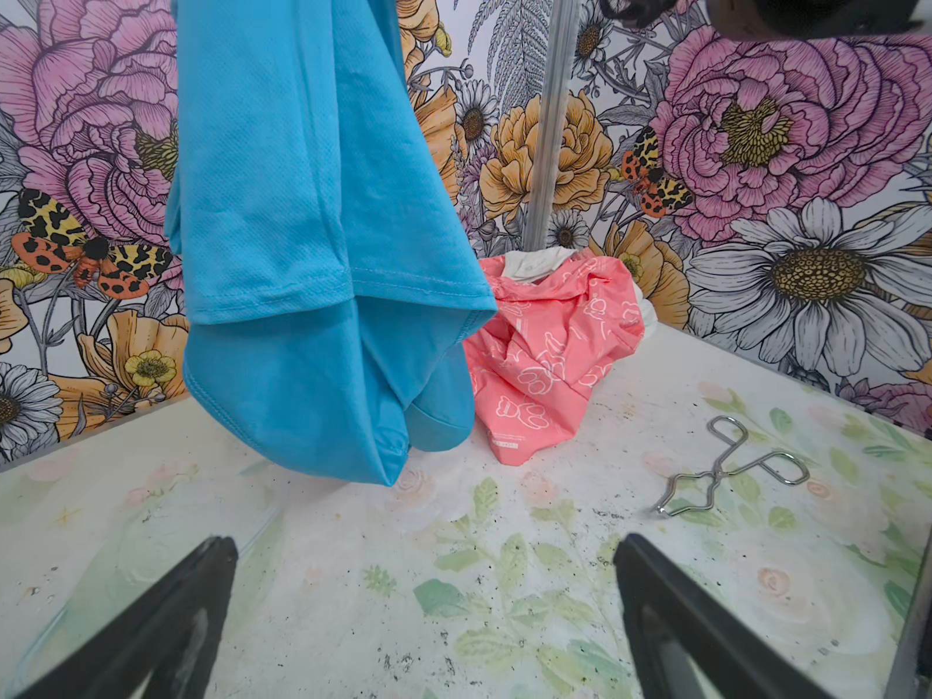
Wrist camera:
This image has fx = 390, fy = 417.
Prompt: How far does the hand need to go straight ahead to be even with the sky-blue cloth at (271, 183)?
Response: 142 mm

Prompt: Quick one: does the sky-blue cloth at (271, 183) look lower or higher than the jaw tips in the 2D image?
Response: higher

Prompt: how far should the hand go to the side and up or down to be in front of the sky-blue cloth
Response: 73 mm to the left and 65 mm up

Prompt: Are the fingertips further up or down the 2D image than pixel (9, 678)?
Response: up

